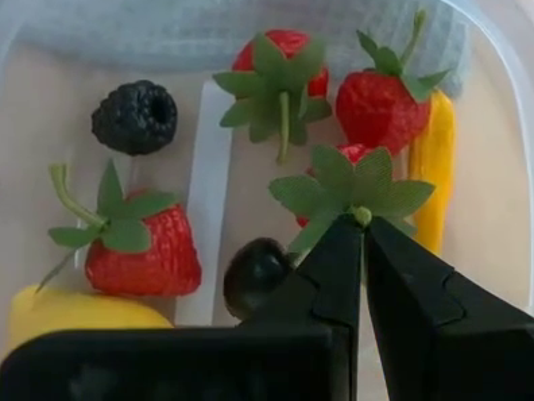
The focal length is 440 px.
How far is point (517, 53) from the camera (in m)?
0.18
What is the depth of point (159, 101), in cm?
13.7
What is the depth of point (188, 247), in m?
0.13
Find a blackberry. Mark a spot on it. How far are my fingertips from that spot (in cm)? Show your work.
Where the fingertips would meet: pixel (372, 234), depth ≈ 10.9 cm
Blackberry: pixel (135, 116), depth ≈ 13.1 cm
Forward = object depth − fingertip depth = 13.1 − 10.9 = 2.2 cm
Right of the fingertips ≈ -6.9 cm
Down from the fingertips ≈ -3.1 cm
Total distance = √(forward² + right² + down²) = √(2.2² + (-6.9)² + (-3.1)²) = 7.9 cm
